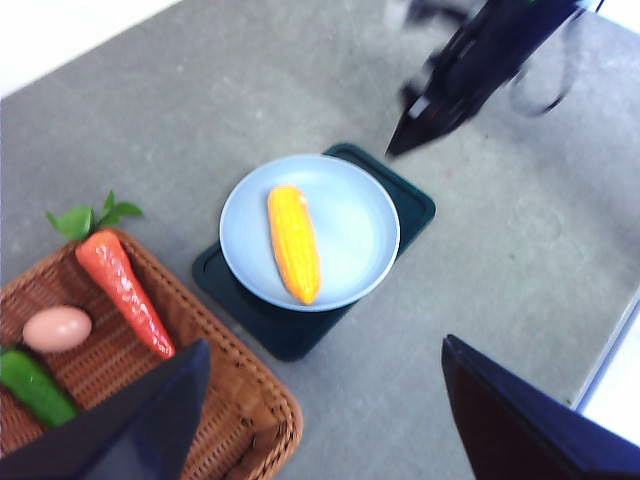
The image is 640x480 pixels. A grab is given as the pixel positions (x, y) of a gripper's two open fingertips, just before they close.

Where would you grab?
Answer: [[261, 231], [321, 232]]

